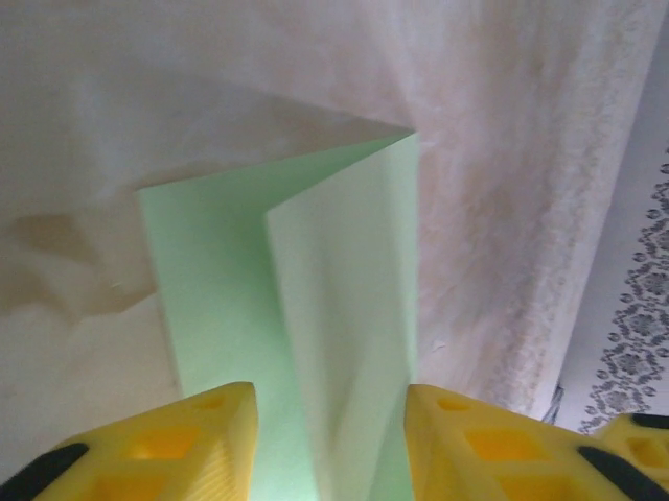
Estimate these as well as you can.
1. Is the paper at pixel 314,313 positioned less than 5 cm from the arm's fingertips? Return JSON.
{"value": true}
